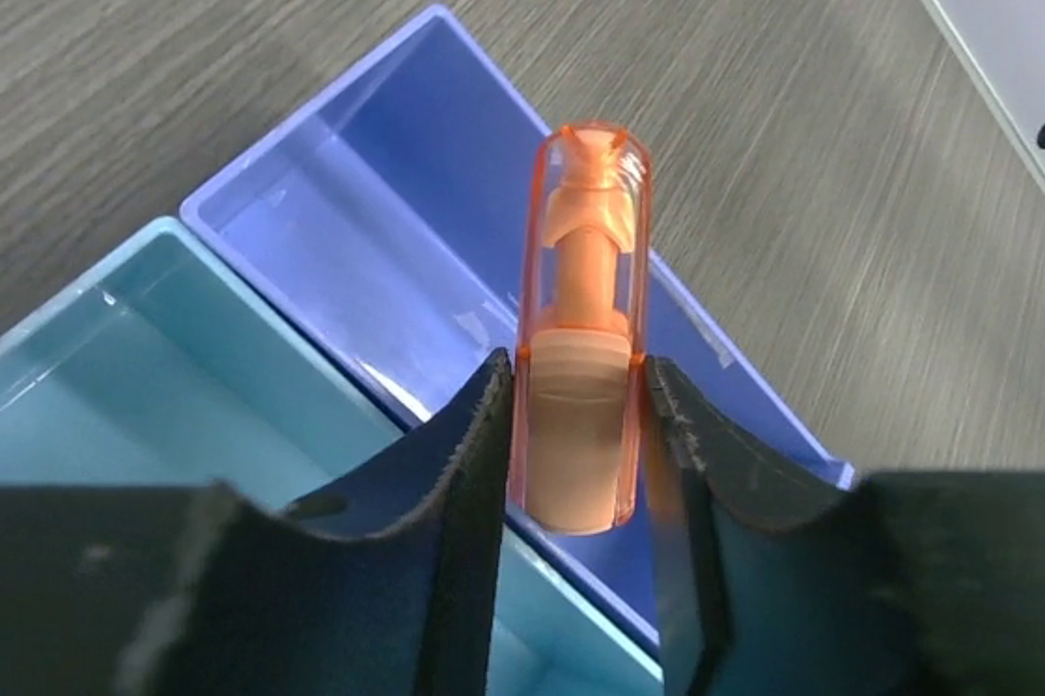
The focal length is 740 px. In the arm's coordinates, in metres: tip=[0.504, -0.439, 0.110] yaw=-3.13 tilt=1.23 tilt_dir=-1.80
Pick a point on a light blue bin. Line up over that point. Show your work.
Light blue bin: pixel (155, 372)
Spot straight below the gripper: (582, 362)
Offset right in the image ≈ -0.070 m
Offset up in the image ≈ 0.001 m
Image right, in the arm's axes = (cos(yaw), sin(yaw)) = (cos(-3.13), sin(-3.13)) = (-1.000, -0.012)
Image up, in the arm's axes = (-sin(yaw), cos(yaw)) = (0.012, -1.000)
Move = offset right · image right + offset up · image up = -0.070 · (-1.000, -0.012) + 0.001 · (0.012, -1.000) = (0.070, 0.000) m
Target = tip + move = (0.504, -0.439) + (0.070, 0.000) = (0.574, -0.439) m
Length of the move = √(0.070² + 0.000²) = 0.070 m
Already lined up (within 0.02 m)? 0.070 ≥ 0.02, so no
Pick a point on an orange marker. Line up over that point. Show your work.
Orange marker: pixel (583, 316)
Spot straight below the gripper: (582, 362)
Offset right in the image ≈ -0.010 m
Offset up in the image ≈ 0.005 m
Image right, in the arm's axes = (cos(yaw), sin(yaw)) = (cos(-3.13), sin(-3.13)) = (-1.000, -0.012)
Image up, in the arm's axes = (-sin(yaw), cos(yaw)) = (0.012, -1.000)
Move = offset right · image right + offset up · image up = -0.010 · (-1.000, -0.012) + 0.005 · (0.012, -1.000) = (0.010, -0.005) m
Target = tip + move = (0.504, -0.439) + (0.010, -0.005) = (0.514, -0.444) m
Length of the move = √(0.010² + (-0.005)²) = 0.011 m
Already lined up (within 0.02 m)? 0.011 < 0.02, so yes
